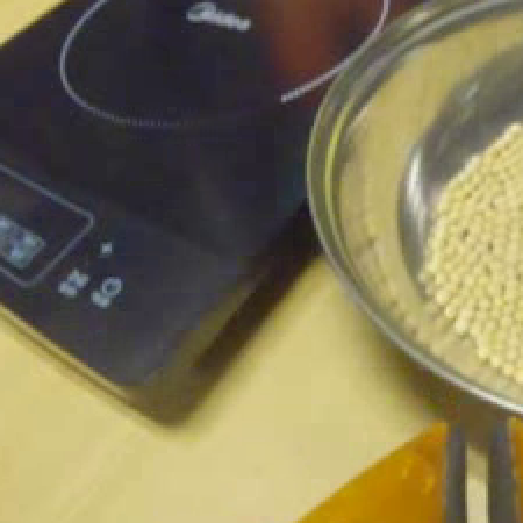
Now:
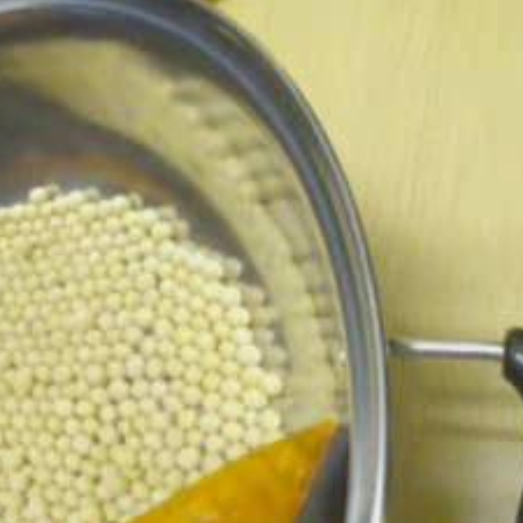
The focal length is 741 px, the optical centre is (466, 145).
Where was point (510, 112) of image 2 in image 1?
out of view
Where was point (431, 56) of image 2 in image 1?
out of view
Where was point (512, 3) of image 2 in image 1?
out of view
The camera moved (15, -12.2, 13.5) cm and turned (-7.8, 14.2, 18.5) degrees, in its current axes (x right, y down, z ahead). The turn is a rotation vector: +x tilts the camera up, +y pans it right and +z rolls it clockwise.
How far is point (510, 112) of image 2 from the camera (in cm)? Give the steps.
In image 1: out of view, so can't triangulate
Depth by eye: about 30.1 cm
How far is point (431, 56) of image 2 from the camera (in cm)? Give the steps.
In image 1: out of view, so can't triangulate
Depth by eye: about 32.6 cm
